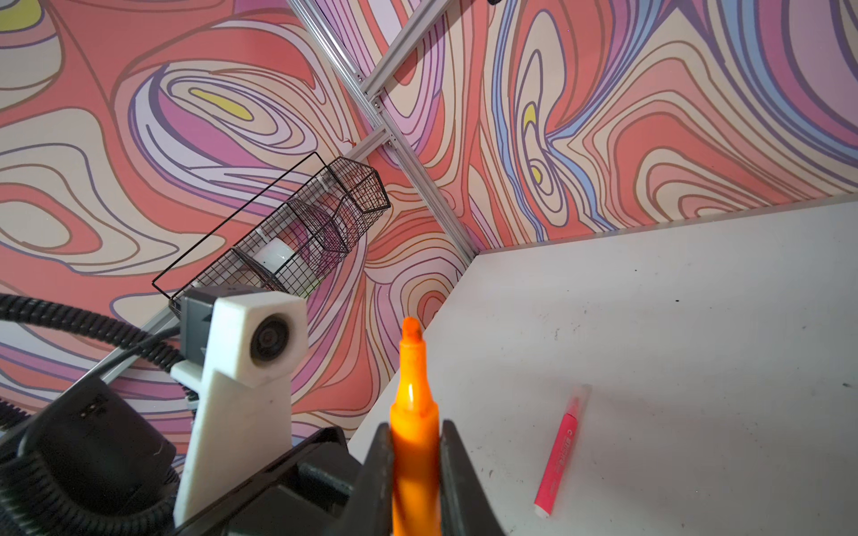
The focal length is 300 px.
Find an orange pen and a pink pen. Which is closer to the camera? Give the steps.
Orange pen: pixel (415, 408), depth ≈ 9.3 cm
Pink pen: pixel (561, 451), depth ≈ 32.5 cm
Comparison: 9.3 < 32.5
Closer to the camera: orange pen
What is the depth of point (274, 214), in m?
0.568
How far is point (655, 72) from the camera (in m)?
0.390
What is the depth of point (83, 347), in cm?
43.5
